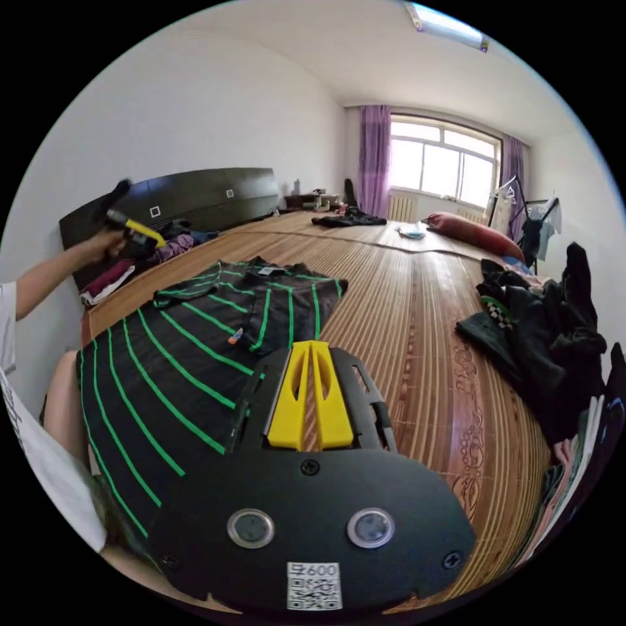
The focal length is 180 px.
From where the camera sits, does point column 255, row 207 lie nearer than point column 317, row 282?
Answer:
no
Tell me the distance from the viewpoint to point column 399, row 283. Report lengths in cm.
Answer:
62.3 cm
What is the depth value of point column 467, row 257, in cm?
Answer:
75.8 cm
